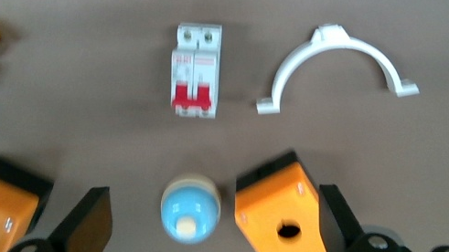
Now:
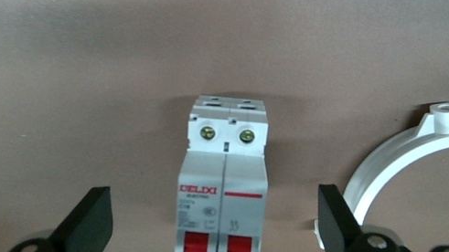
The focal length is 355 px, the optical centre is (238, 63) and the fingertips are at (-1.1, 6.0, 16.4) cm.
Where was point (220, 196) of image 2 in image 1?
[193, 61]
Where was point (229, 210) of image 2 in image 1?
[197, 69]
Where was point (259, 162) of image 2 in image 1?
[214, 49]
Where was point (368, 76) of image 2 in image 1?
[283, 9]
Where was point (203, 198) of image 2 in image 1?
[184, 63]
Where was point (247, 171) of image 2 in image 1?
[207, 52]
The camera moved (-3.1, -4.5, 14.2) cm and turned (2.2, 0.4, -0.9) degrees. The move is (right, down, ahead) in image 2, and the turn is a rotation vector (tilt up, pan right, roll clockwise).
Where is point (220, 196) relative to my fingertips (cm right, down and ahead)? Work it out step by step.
Match in image 1: (193, 61)
Lens distortion: small
Corrected for the turn = (193, 61) rotated by (-2.2, -0.4, 0.9) degrees = (190, 74)
Disparity in y = 74 − 196 = -122 px
Pixels from centre = 74 − 63 = 11 px
Depth = (focal length × move down − pixels from centre × move ahead) / disparity = (355 × (-4.5) − 11 × 14.2) / (-122) = (-1597.5 − 156.2) / (-122) = -1753.7 / (-122) = 14.4 cm
Right of the camera = (x − centre x) × depth / focal length = (220 − 238) × 14.4 / 355 = -0.7 cm
Down from the camera = (y − centre y) × depth / focal length = (196 − 63) × 14.4 / 355 = 5.4 cm
From the fingertips = (right, down, depth) − fingertips = (-0.7, 5.4, 14.4) − (-1.1, 6.0, 16.4) = (0.4, -0.6, -2.0) cm
Between the fingers? yes
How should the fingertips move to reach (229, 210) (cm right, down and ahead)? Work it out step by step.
Match in image 1: (197, 69)
Lens distortion: small
Corrected for the turn = (197, 69) rotated by (-2.2, -0.4, 0.9) degrees = (194, 82)
Disparity in y = 82 − 210 = -128 px
Pixels from centre = 82 − 63 = 19 px
Depth = (focal length × move down − pixels from centre × move ahead) / disparity = (355 × (-4.5) − 19 × 14.2) / (-128) = (-1597.5 − 269.8) / (-128) = -1867.3 / (-128) = 14.6 cm
Right of the camera = (x − centre x) × depth / focal length = (229 − 238) × 14.6 / 355 = -0.4 cm
Down from the camera = (y − centre y) × depth / focal length = (210 − 63) × 14.6 / 355 = 6.0 cm
From the fingertips = (right, down, depth) − fingertips = (-0.4, 6.0, 14.6) − (-1.1, 6.0, 16.4) = (0.7, 0.0, -1.8) cm
Between the fingers? yes
